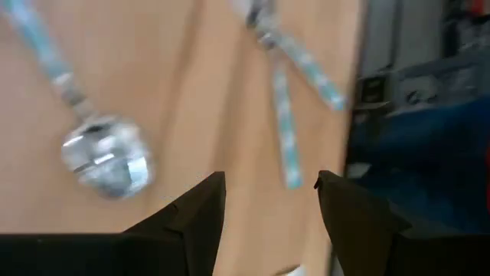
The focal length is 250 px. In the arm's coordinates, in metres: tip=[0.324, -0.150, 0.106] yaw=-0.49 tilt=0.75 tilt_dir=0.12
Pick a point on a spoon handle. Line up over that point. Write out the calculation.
Spoon handle: at (23, 14)
Going straight down, the gripper lands at: (176, 170)
Gap right in the image ~ -0.094 m
Gap up in the image ~ 0.091 m
Image right, in the arm's axes = (cos(yaw), sin(yaw)) = (cos(-0.49), sin(-0.49)) = (0.882, -0.471)
Image up, in the arm's axes = (-sin(yaw), cos(yaw)) = (0.471, 0.882)
Move = gap right * image right + gap up * image up = -0.094 * (0.882, -0.471) + 0.091 * (0.471, 0.882) = (-0.040, 0.125) m
Goal = tip + move = (0.324, -0.150) + (-0.040, 0.125) = (0.284, -0.025) m
Length of the move = sqrt((-0.040)**2 + 0.125**2) = 0.131 m
Lined up to begin with (within 0.02 m)? 0.131 >= 0.02, so no
